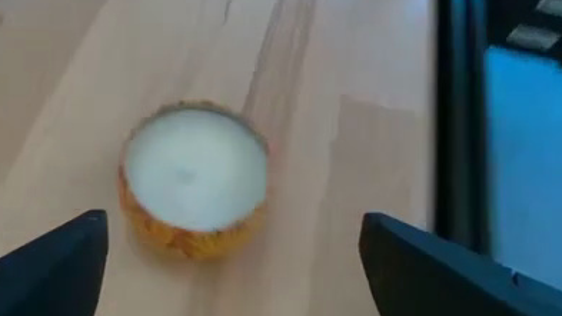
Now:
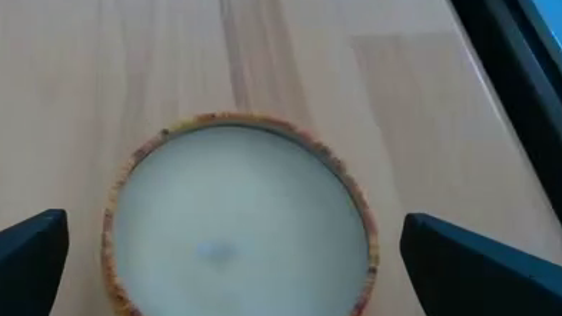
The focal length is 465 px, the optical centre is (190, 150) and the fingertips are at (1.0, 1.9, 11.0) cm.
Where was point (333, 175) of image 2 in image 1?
[266, 156]
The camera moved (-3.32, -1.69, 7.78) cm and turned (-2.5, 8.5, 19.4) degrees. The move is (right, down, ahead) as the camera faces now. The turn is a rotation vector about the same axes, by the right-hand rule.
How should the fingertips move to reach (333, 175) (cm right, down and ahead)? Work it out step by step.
Match in image 1: (266, 156)
Lens distortion: small
With the camera's turn undone = (266, 156) rotated by (2.5, -8.5, -19.4) degrees = (192, 122)
Parallax in x = 192 - 333 = -141 px
Pixels from centre = 192 - 190 = 2 px
Depth = (focal length · move right - pixels from centre · move ahead) / parallax = (465 · (-3.32) - 2 · 7.78) / (-141) = (-1543.8 - 15.56) / (-141) = -1559.36 / (-141) = 11.1 cm
Right of the camera = (x - centre x) · depth / focal length = (333 - 190) · 11.1 / 465 = 3.4 cm
Down from the camera = (y - centre y) · depth / focal length = (175 - 150) · 11.1 / 465 = 0.6 cm
From the fingertips = (right, down, depth) - fingertips = (3.4, 0.6, 11.1) - (1.0, 1.9, 11.0) = (2.4, -1.3, 0.1) cm
Between the fingers? maybe
